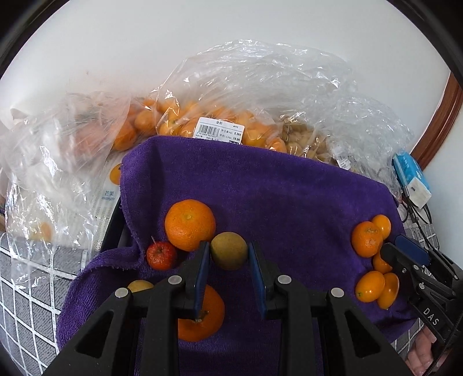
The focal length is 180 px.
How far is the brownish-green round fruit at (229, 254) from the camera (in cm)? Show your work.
True size ≈ 2.6 cm
Edge pixels: (229, 231), (229, 270)
Apparent size = 270 - 231 = 39 px
Distance from the camera = focal length * true size / apparent size = 180 * 2.6 / 39 = 12.0 cm
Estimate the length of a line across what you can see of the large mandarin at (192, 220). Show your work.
True size ≈ 3.9 cm
Edge pixels: (167, 238), (210, 209)
Apparent size = sqrt((210 - 167)^2 + (238 - 209)^2) = 52 px
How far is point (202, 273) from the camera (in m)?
0.085
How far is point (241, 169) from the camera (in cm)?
17.7
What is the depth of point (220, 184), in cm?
17.7
